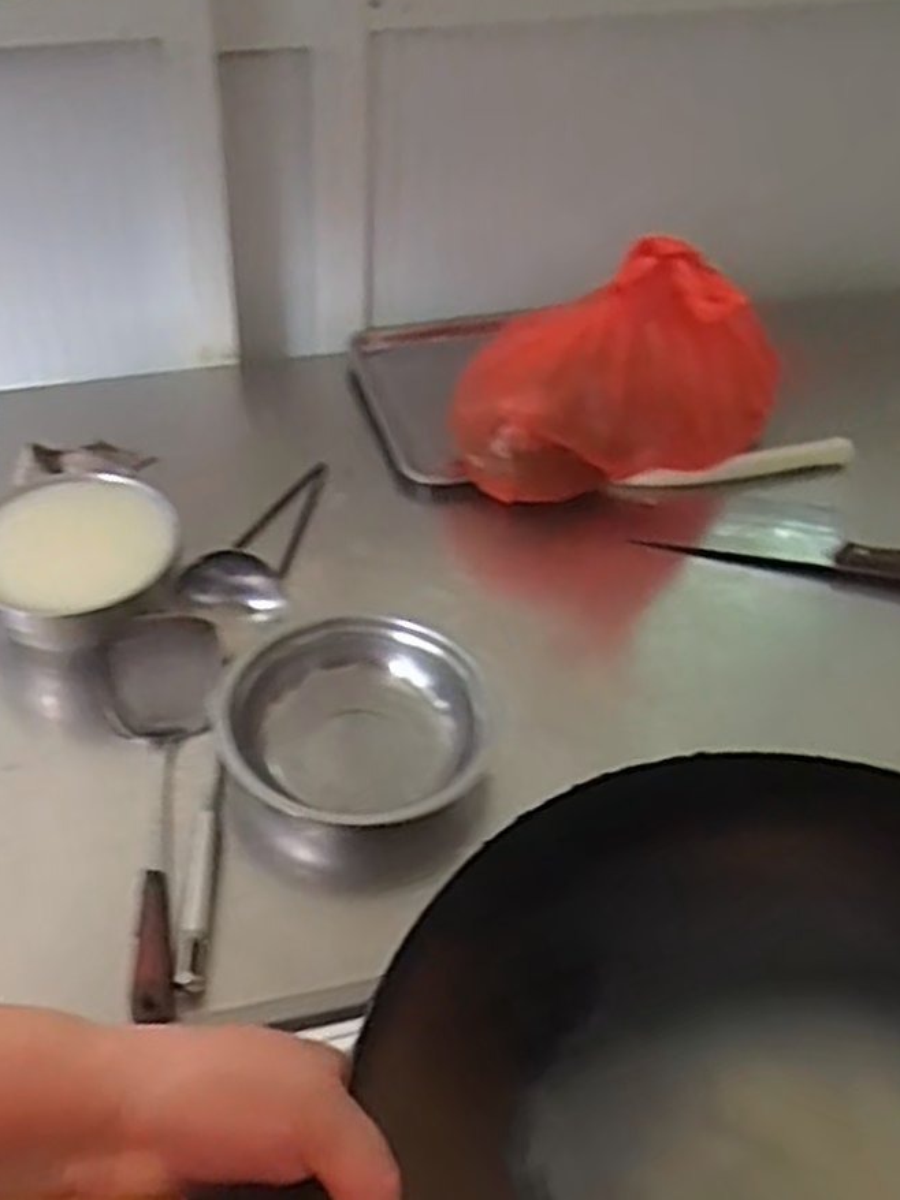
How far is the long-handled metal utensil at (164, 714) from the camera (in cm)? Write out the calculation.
Edge pixels: (174, 612), (174, 987)
Real span ~ 26.6 cm
Span in pixels = 987 - 612 = 375 px
Focal length ~ 1090 px
Depth = focal length * real span / span in pixels = 1090 * 26.6 / 375 = 77.3 cm
